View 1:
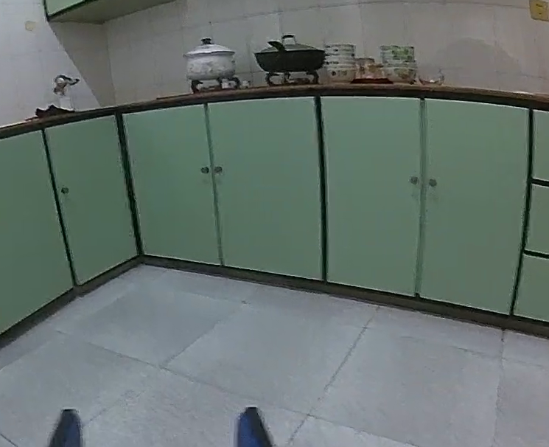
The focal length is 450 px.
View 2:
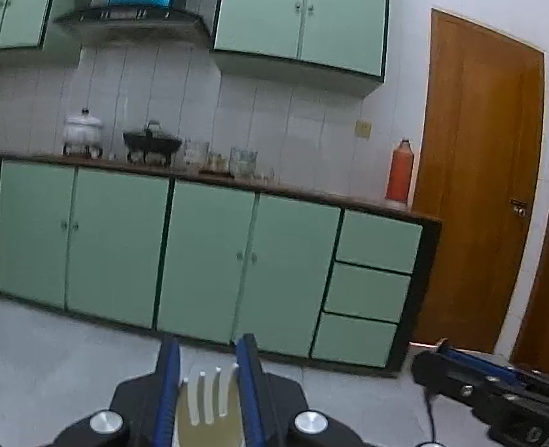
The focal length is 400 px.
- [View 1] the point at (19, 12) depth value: 1.93 meters.
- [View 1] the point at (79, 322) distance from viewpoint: 1.58 meters.
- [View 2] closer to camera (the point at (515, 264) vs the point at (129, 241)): The point at (129, 241).
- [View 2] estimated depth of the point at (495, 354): 2.35 meters.
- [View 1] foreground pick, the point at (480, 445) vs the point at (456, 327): The point at (480, 445).
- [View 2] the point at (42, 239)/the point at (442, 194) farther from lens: The point at (442, 194).
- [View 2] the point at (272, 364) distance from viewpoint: 1.76 meters.
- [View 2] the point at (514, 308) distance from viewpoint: 2.31 meters.
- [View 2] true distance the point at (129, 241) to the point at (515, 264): 2.32 meters.
